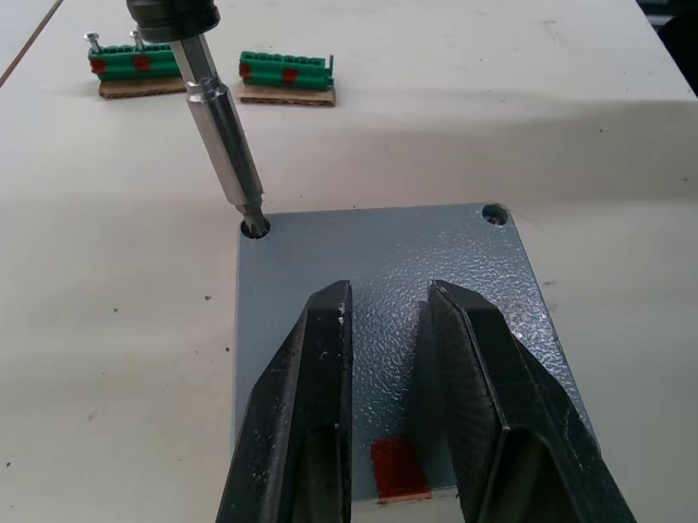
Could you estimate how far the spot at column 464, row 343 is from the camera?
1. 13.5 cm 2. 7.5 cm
2

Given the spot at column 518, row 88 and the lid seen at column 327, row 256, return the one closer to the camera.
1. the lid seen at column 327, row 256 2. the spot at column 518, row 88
1

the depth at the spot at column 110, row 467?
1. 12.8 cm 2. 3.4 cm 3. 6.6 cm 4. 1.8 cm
1

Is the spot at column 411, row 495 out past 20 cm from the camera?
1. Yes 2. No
2

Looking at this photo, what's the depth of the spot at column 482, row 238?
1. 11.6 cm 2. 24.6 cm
1

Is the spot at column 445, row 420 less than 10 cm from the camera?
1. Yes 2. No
1

